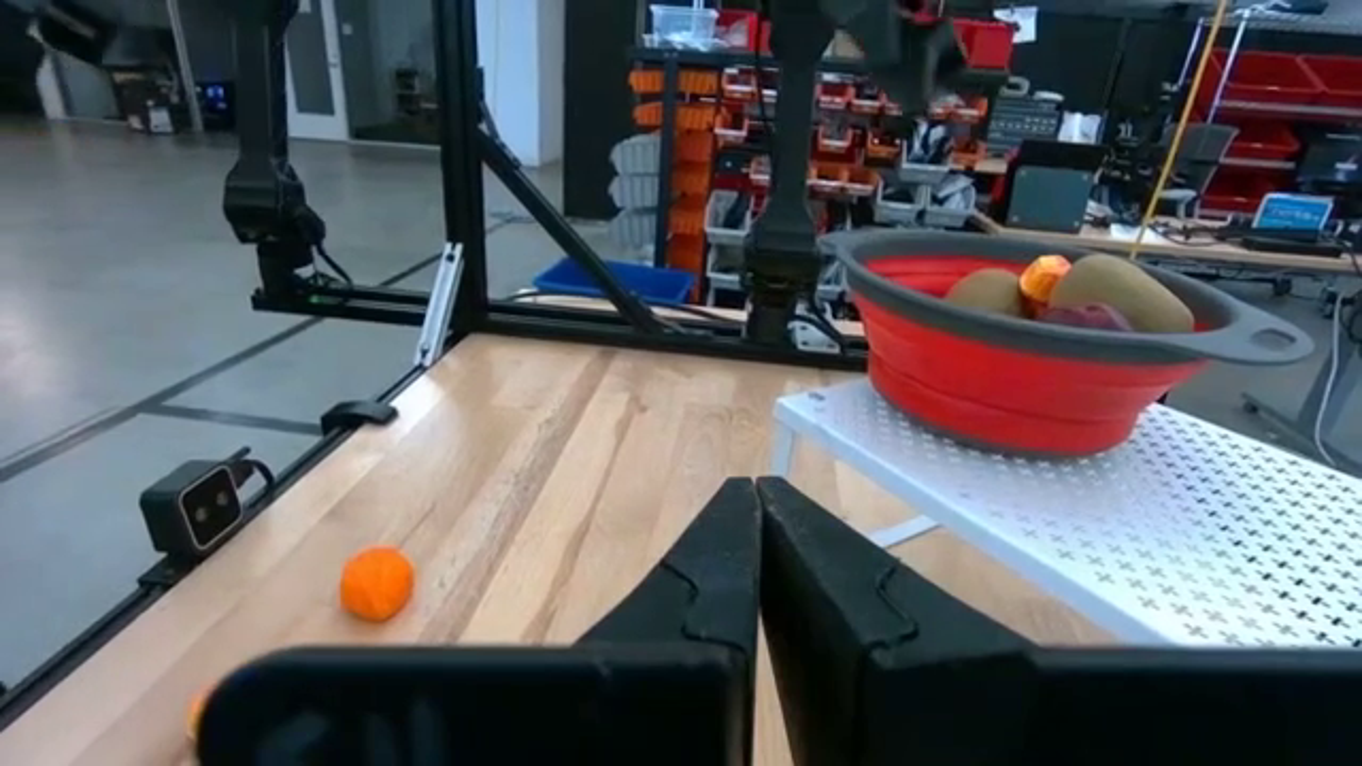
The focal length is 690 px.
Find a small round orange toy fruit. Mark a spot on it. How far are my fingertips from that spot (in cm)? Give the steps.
Where the fingertips would meet: at (750, 502), depth ≈ 10.9 cm
Small round orange toy fruit: at (379, 575), depth ≈ 39.8 cm
Forward = object depth - fingertip depth = 39.8 - 10.9 = 28.9 cm
Right of the fingertips ≈ -18.8 cm
Down from the fingertips ≈ 9.2 cm
Total distance = √(forward² + right² + down²) = √(28.9² + (-18.8)² + 9.2²) = 35.7 cm
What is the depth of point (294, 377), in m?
2.514
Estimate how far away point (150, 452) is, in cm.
198.9
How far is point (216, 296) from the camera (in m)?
3.165
